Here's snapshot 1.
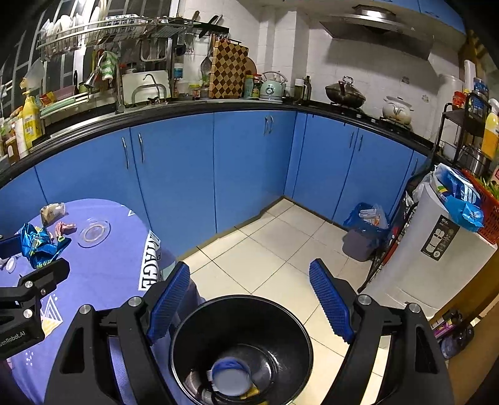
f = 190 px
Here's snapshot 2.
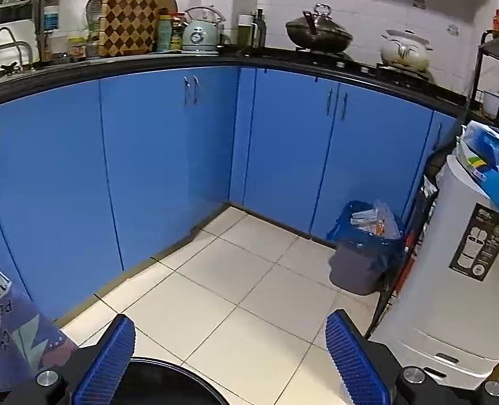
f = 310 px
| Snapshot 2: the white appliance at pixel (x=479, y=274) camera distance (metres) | 0.41 |
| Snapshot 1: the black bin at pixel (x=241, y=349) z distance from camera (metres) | 0.39 |
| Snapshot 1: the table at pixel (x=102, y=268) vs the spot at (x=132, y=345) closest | spot at (x=132, y=345) |
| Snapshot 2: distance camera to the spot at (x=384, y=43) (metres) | 1.14 |
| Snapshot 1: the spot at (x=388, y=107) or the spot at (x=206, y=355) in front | spot at (x=206, y=355) |
